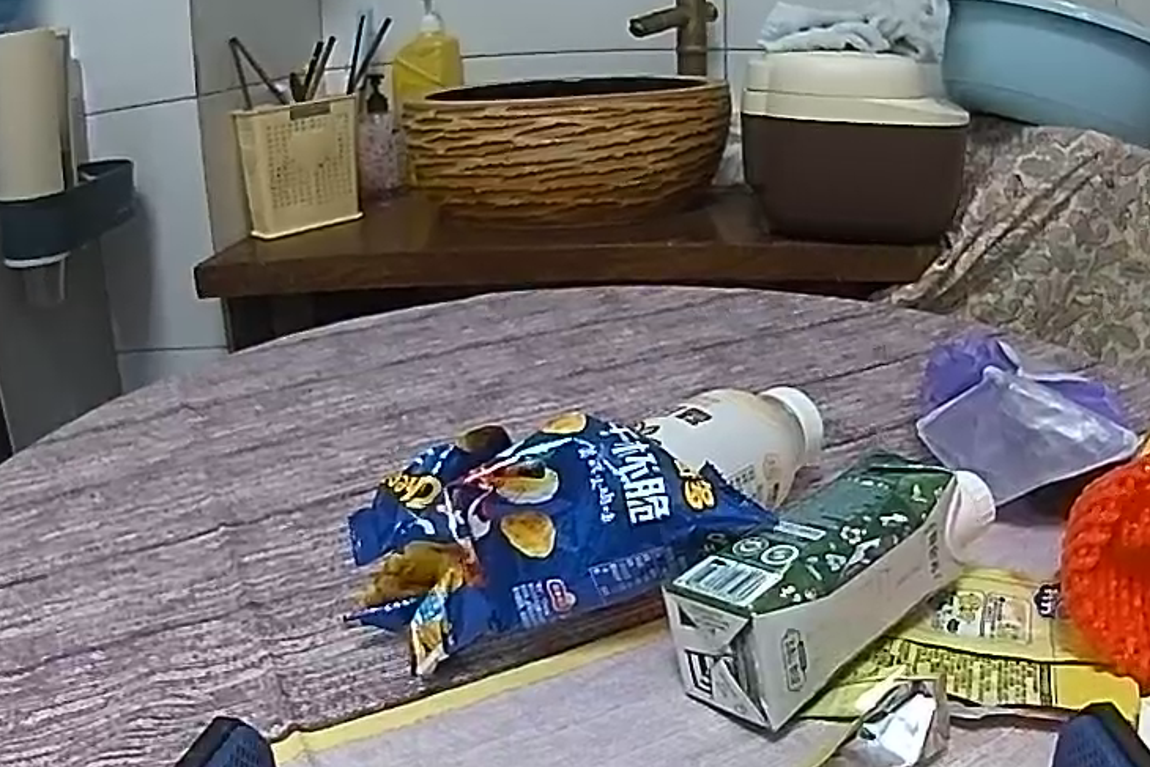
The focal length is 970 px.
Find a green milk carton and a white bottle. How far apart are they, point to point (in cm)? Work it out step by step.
Green milk carton: at (821, 586), depth ~ 30.3 cm
White bottle: at (742, 437), depth ~ 38.1 cm
Gap across the image ~ 5.2 cm
Depth gap = 38.1 - 30.3 = 7.8 cm
Total distance = sqrt(gap across the image**2 + depth gap**2) = sqrt(5.2**2 + 7.8**2) = 9.4 cm
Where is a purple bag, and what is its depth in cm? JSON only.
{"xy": [1010, 413], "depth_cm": 40.6}
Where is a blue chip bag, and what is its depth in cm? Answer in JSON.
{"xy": [537, 531], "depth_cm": 32.9}
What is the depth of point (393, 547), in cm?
33.0
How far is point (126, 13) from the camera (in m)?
0.89
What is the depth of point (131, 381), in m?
1.06
